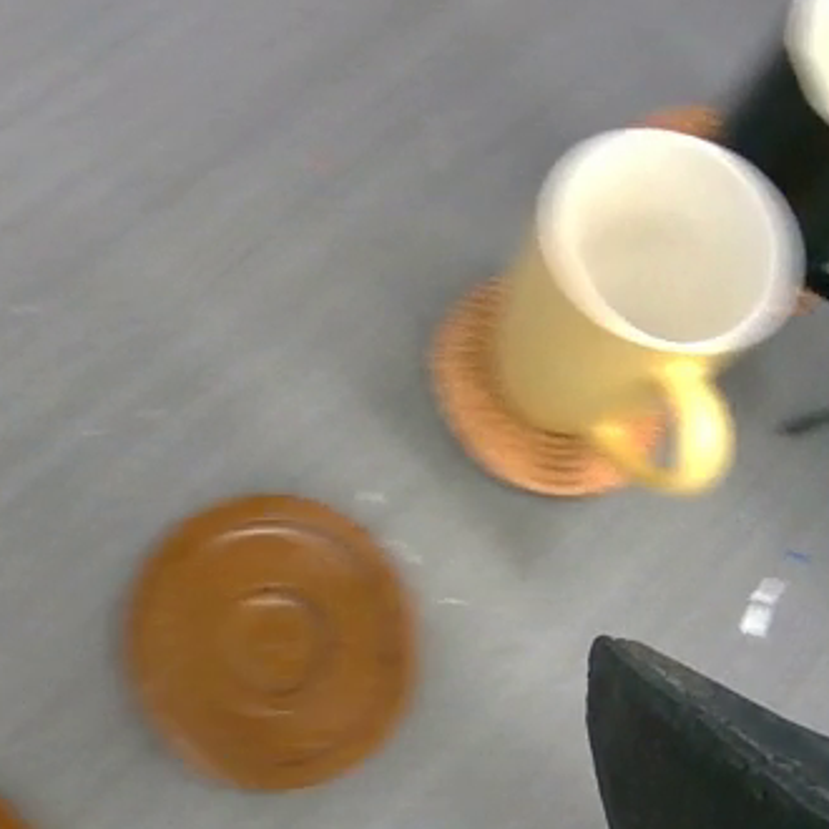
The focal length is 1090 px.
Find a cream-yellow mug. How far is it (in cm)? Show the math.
Location: (656, 265)
Edge pixels: (590, 441), (711, 143)
Apparent span = sqrt((711 - 590)^2 + (441 - 143)^2) = 322 px
Real span: about 10.9 cm
Distance from the camera = focal length * real span / apparent span = 1090 * 10.9 / 322 = 36.9 cm
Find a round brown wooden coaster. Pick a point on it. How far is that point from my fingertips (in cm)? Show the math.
Where the fingertips would meet: at (264, 655), depth: about 14.9 cm
Round brown wooden coaster: at (272, 641), depth: about 39.8 cm
Forward = object depth - fingertip depth = 39.8 - 14.9 = 24.9 cm
Right of the fingertips: about -0.1 cm
Down from the fingertips: about 2.5 cm
Straight-line distance = sqrt(forward^2 + right^2 + down^2) = sqrt(24.9^2 + (-0.1)^2 + 2.5^2) = 25.0 cm
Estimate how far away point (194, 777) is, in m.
0.388
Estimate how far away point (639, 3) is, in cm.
51.2
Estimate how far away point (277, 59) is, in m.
0.475
